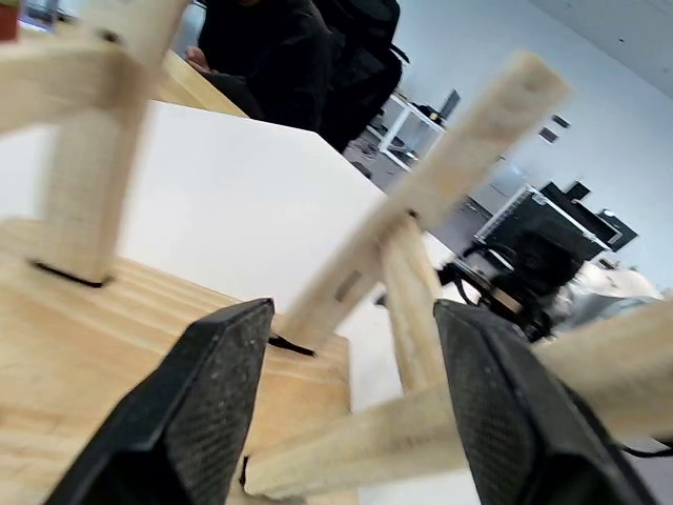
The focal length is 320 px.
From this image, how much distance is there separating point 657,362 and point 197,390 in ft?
0.288

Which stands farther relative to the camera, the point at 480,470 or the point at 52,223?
the point at 52,223

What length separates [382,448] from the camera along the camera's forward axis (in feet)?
0.351

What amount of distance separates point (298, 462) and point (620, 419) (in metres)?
0.119

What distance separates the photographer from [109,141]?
0.155 metres

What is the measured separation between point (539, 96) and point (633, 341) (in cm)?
13.4

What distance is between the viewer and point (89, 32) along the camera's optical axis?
0.432ft

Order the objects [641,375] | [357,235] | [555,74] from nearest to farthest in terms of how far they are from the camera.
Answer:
1. [641,375]
2. [555,74]
3. [357,235]

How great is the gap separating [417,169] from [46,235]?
8.41 inches

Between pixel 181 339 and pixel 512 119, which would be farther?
pixel 512 119

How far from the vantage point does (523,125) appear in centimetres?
15.7

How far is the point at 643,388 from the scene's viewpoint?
6.2 centimetres

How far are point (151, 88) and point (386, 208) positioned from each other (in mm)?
130

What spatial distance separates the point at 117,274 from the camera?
0.712 feet

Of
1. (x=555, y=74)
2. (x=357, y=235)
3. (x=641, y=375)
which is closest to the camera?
(x=641, y=375)

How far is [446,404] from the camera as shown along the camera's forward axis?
89 mm

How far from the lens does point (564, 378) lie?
0.065 metres

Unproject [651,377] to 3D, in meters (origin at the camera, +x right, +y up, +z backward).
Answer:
(0.059, -0.019, -0.061)

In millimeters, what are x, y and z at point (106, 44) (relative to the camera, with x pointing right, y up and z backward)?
(-100, 98, -132)

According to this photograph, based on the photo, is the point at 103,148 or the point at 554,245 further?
the point at 554,245

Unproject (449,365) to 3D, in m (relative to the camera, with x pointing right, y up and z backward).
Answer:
(0.027, -0.023, -0.085)

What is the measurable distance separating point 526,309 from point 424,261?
0.139 meters

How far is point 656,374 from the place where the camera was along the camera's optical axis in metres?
0.061
